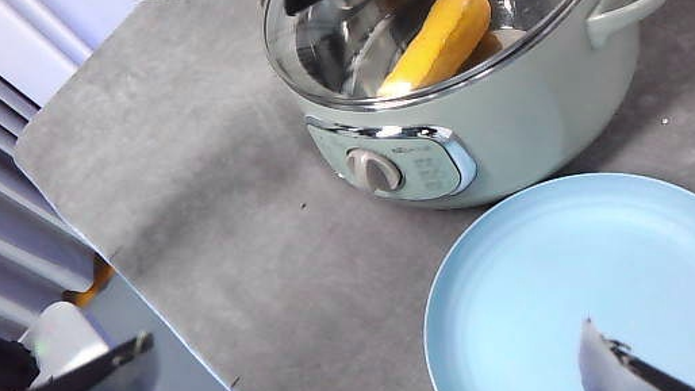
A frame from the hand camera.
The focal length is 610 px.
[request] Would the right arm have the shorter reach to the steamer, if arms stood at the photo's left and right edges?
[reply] yes
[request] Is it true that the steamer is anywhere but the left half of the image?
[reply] yes
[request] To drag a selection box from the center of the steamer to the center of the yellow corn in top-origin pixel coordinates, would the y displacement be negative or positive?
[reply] negative
